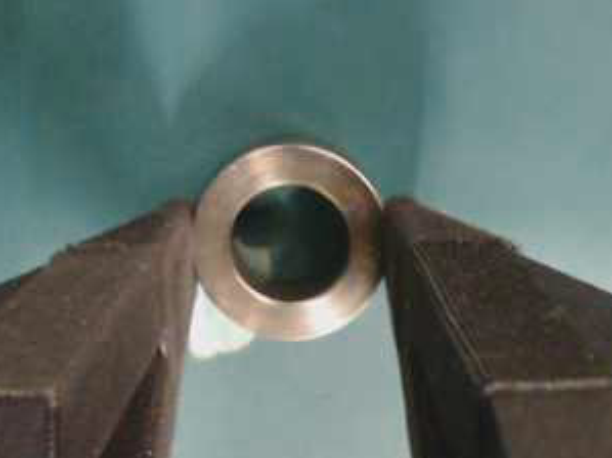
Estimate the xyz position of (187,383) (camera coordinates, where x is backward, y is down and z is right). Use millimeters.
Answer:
(-165, 19, -15)

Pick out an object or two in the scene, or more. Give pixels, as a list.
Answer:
- silvery metal ring washer (289, 242)

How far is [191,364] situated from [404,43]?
4.8 cm

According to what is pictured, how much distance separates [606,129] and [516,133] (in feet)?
0.037

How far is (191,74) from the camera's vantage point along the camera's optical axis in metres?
0.157

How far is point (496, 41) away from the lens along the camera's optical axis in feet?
0.516

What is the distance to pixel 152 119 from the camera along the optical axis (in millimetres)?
158

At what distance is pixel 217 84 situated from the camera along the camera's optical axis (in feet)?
0.516

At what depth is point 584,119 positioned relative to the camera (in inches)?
6.28

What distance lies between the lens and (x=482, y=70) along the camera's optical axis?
0.518 feet

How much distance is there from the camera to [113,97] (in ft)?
0.515

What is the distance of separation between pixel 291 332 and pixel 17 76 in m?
0.046

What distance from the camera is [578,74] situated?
0.519 feet

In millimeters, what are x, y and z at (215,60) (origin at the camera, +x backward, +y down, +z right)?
(-157, -20, -11)

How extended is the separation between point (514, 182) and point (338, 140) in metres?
0.023
